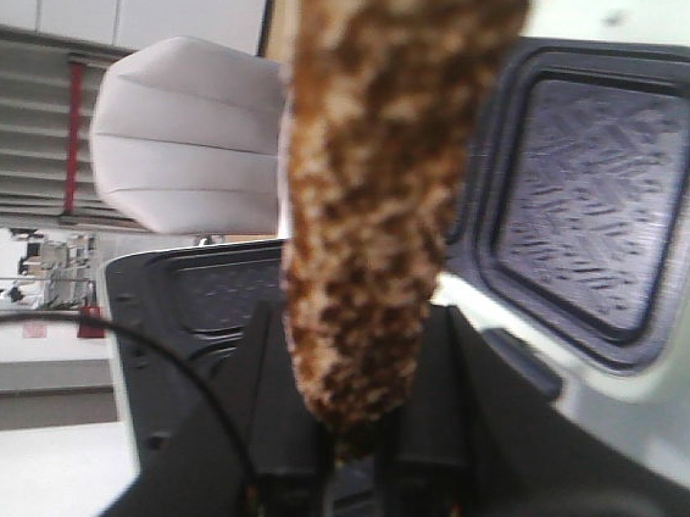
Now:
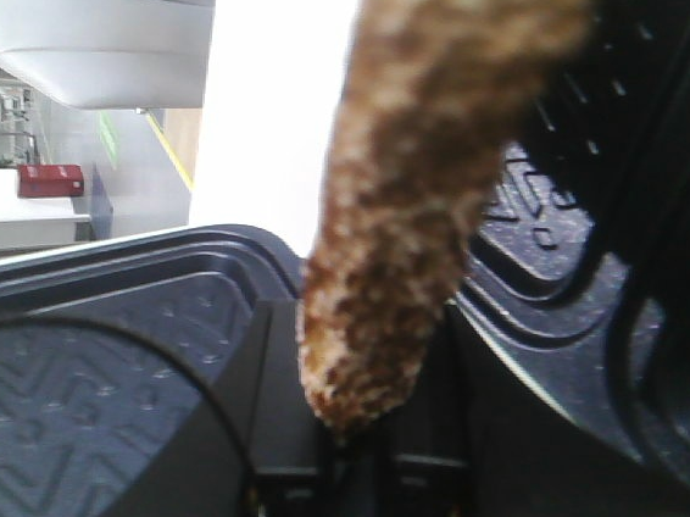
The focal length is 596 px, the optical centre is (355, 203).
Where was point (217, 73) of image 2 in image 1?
hidden
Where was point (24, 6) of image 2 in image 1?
[132, 157]
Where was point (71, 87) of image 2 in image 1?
[163, 217]
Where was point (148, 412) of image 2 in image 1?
hidden
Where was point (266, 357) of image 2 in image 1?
on the gripper
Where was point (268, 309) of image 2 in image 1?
on the gripper
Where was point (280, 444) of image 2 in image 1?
on the gripper
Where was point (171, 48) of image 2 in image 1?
[242, 186]
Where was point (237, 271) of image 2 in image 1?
hidden
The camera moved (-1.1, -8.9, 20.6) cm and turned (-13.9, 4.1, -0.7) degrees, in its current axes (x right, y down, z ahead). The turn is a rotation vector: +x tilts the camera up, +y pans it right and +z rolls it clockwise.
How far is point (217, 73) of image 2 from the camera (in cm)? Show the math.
Match in image 1: hidden, so can't triangulate
Depth by eye ≈ 48.9 cm
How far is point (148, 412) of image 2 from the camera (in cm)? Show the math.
Match in image 1: hidden, so can't triangulate
Depth by eye ≈ 15.0 cm
